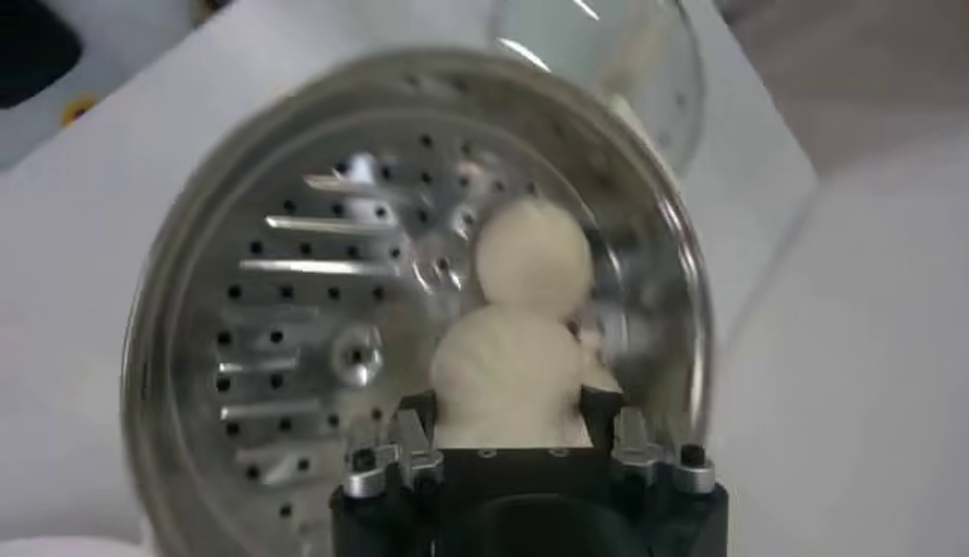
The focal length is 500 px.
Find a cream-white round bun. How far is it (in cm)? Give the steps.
Location: (533, 255)
Edge pixels: (479, 242), (592, 269)
Apparent span = sqrt((592 - 479)^2 + (269 - 242)^2) = 116 px
Actual span ≈ 7.2 cm
Depth = focal length * actual span / apparent span = 500 * 7.2 / 116 = 31.0 cm
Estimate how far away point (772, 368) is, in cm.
54.5
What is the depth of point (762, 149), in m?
0.650
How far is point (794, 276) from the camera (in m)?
0.620
